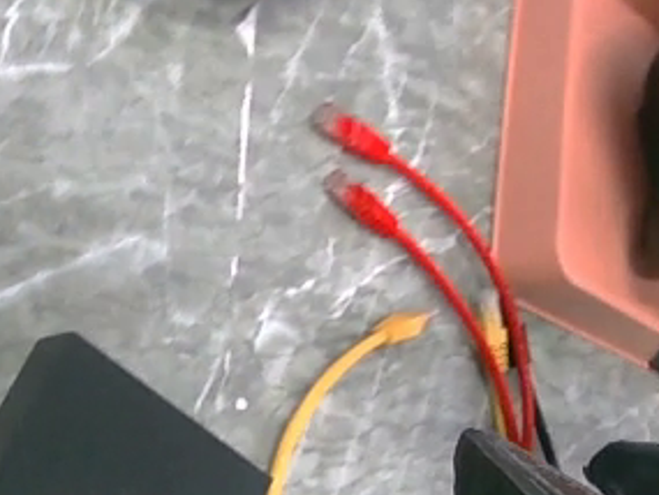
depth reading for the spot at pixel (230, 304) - 367 mm.
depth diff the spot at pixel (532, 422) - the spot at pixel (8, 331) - 183 mm.
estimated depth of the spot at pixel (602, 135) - 572 mm.
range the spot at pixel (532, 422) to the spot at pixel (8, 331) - 289 mm.
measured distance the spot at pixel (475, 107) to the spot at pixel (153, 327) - 249 mm.
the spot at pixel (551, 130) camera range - 504 mm.
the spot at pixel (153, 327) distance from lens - 340 mm.
